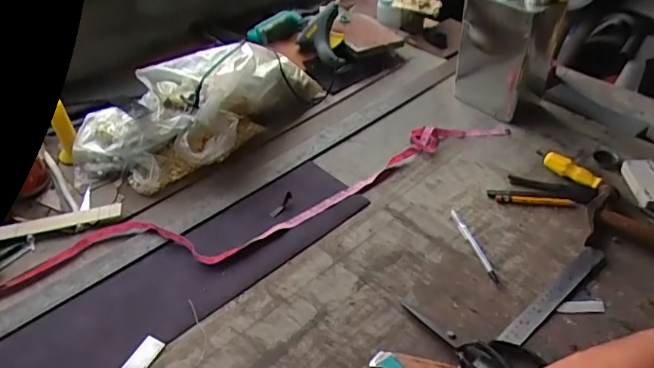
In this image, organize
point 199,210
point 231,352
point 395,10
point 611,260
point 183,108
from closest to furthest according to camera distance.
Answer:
point 231,352
point 611,260
point 199,210
point 183,108
point 395,10

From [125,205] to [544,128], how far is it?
2.677 ft

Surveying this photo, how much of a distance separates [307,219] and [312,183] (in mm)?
87

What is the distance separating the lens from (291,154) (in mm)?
958

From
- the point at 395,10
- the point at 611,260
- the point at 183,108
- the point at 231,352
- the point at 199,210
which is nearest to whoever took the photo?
the point at 231,352

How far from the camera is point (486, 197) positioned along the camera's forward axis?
83.9 centimetres

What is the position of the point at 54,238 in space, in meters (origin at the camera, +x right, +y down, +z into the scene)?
(-0.460, 0.092, 0.821)

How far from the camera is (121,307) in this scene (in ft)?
2.334

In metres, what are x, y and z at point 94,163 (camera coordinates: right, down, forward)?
(-0.457, -0.041, 0.953)

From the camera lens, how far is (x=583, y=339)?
632mm

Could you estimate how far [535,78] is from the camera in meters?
1.053

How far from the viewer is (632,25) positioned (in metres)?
2.060

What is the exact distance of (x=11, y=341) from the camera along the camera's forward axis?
0.684 metres

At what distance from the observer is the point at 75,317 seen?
0.707 m

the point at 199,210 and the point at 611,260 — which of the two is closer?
the point at 611,260

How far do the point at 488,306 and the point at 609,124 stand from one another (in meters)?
0.548

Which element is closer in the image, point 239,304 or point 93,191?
point 239,304

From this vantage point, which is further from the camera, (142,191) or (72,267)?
(142,191)

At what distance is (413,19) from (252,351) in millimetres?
1014

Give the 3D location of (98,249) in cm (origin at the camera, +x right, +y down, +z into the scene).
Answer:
(-37.5, 10.7, 79.9)

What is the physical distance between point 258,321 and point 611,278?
0.508 m

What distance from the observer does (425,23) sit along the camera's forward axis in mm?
1317

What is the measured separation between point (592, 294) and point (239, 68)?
2.284 feet
